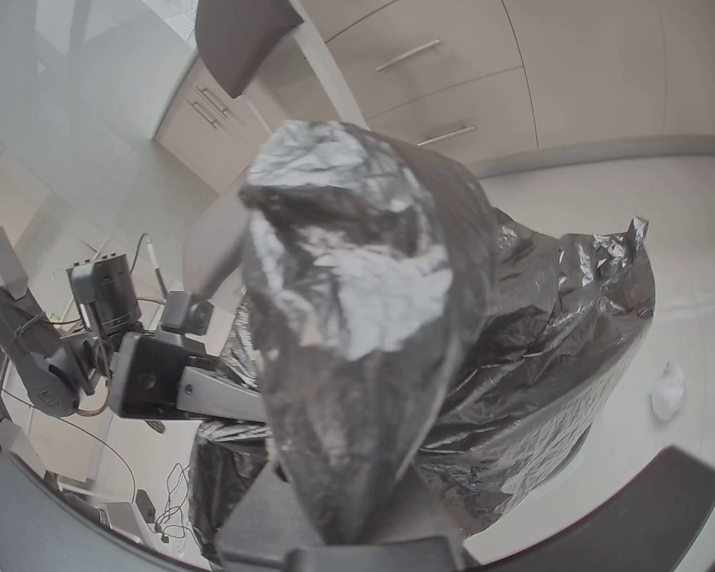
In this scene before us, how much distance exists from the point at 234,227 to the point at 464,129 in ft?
1.85

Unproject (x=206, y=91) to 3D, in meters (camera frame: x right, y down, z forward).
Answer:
(-0.461, -0.601, 0.513)

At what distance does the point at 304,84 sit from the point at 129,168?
2.686ft

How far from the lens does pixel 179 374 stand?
12.3 cm

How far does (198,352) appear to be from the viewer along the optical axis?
14.0cm

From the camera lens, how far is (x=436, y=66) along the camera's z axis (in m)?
0.39

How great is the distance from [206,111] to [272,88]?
0.29 metres

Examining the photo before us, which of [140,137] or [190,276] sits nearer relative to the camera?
[190,276]

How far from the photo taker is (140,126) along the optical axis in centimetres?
64.6

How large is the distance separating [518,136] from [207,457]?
76.8 cm

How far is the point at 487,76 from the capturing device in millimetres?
375

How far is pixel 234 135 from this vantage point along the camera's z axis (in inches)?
26.38

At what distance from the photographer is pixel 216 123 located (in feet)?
2.06

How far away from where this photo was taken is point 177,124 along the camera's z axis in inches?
25.27

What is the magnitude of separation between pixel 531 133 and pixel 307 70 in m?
0.58

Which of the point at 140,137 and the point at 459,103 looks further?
the point at 140,137

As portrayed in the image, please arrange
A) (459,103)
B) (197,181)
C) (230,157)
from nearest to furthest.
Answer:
(459,103), (230,157), (197,181)

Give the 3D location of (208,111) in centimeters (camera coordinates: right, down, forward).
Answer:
(-48.9, -57.8, 58.2)

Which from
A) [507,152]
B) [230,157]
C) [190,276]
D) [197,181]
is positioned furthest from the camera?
[197,181]

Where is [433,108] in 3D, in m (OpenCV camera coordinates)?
(0.196, -0.423, 0.483)

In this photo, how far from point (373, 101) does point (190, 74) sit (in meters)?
0.58

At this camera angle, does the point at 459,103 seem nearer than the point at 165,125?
Yes

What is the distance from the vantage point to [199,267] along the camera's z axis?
304mm
